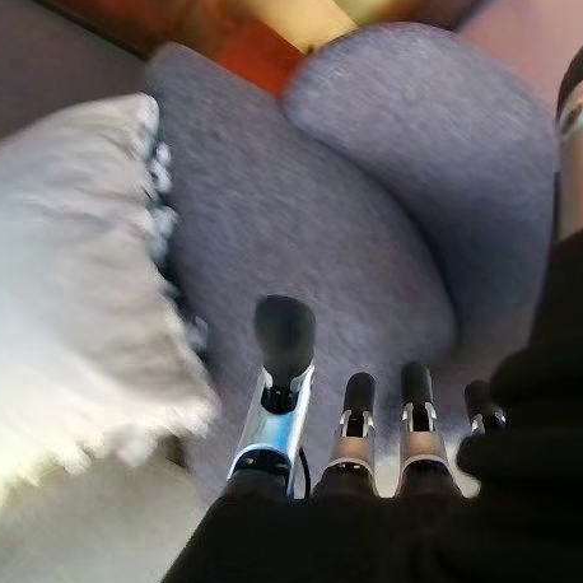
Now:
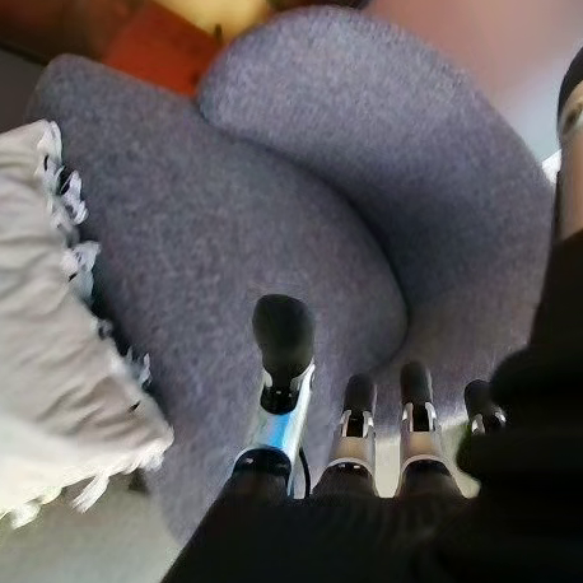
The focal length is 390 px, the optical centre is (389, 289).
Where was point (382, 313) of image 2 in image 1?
[429, 326]
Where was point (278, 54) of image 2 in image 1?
[361, 63]
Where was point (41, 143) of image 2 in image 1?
[140, 114]
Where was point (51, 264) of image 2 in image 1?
[130, 220]
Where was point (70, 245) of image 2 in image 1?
[150, 208]
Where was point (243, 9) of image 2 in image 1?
[336, 33]
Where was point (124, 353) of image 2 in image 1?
[181, 313]
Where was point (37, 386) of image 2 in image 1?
[98, 326]
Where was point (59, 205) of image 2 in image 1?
[146, 171]
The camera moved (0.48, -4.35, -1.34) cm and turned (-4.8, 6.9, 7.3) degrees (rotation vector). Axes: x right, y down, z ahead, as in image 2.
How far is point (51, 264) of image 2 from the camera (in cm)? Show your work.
Match in image 1: (130, 220)
Lens distortion: small
Corrected for the turn = (130, 220) rotated by (4.8, -6.9, -7.3) degrees = (41, 218)
Shift in y = 218 - 264 = -46 px
Pixels from centre = 218 - 289 = -71 px
Depth = (focal length * move down - pixels from centre * move ahead) / shift = (390 * (-4.35) - (-71) * (-1.34)) / (-46) = (-1696.5 - 95.14) / (-46) = -1791.64 / (-46) = 38.9 cm
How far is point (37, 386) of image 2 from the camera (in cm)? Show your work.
Match in image 1: (98, 326)
Lens distortion: small
Corrected for the turn = (98, 326) rotated by (4.8, -6.9, -7.3) degrees = (27, 339)
Shift in y = 339 - 386 = -47 px
Pixels from centre = 339 - 289 = 50 px
Depth = (focal length * move down - pixels from centre * move ahead) / shift = (390 * (-4.35) - 50 * (-1.34)) / (-47) = (-1696.5 - (-67)) / (-47) = -1629.5 / (-47) = 34.7 cm
